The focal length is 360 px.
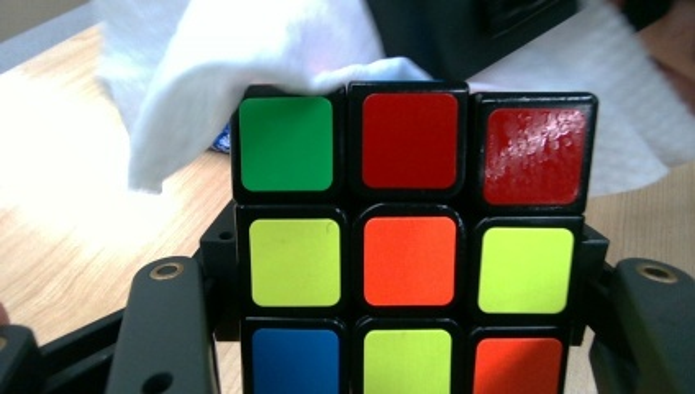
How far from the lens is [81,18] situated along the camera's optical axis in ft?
4.757

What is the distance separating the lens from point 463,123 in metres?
0.064

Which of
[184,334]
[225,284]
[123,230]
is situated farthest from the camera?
[123,230]

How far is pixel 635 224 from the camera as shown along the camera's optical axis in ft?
0.634

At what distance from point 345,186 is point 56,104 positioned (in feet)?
1.218

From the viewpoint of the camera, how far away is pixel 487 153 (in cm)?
6.5

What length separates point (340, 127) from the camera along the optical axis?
6.6 cm

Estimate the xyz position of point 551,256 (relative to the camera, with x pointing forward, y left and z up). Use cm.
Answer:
(6.7, -3.9, -1.1)

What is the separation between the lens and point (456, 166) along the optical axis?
66 millimetres

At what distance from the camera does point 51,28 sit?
1.362 metres

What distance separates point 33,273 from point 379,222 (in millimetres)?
238

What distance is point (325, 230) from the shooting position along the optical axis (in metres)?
0.068

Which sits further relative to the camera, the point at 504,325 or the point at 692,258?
the point at 692,258

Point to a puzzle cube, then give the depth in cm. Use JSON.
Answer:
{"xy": [410, 247], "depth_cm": 6.7}

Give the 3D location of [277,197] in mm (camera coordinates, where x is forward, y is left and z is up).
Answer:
(69, 13, 0)

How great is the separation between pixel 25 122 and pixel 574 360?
42.6 centimetres

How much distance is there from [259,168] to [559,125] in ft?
0.183

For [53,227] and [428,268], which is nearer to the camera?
[428,268]
